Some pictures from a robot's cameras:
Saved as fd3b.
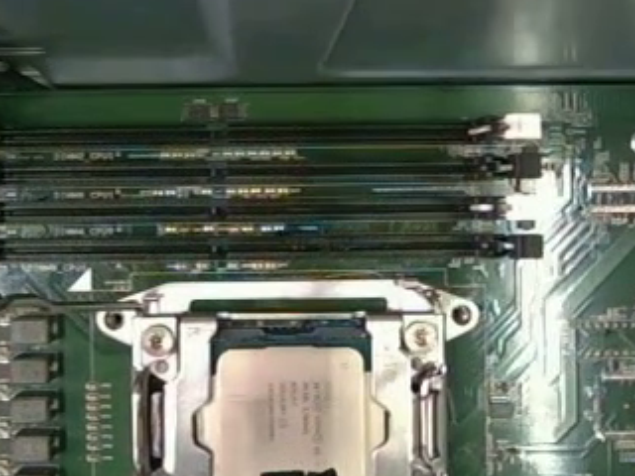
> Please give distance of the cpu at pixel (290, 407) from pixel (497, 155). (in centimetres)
8.5 centimetres
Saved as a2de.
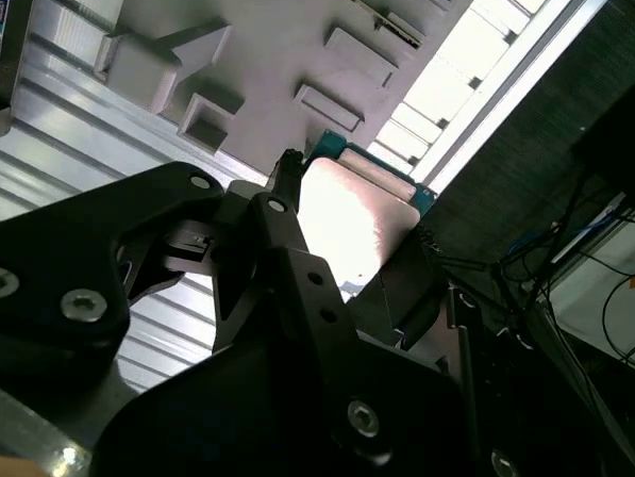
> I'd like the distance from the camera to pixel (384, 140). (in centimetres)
36.6 centimetres
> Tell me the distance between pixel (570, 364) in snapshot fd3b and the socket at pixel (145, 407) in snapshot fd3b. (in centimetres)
11.6 centimetres
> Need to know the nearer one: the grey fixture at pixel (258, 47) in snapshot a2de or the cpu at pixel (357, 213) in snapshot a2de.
The cpu
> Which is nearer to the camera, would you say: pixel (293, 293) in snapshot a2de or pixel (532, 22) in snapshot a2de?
Pixel (293, 293) in snapshot a2de
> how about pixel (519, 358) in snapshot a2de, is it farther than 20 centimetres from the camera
Nope
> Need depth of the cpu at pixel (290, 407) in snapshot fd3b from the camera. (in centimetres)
20.8 centimetres
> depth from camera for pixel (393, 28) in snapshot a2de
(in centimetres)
29.2 centimetres
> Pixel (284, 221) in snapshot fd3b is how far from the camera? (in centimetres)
21.3 centimetres
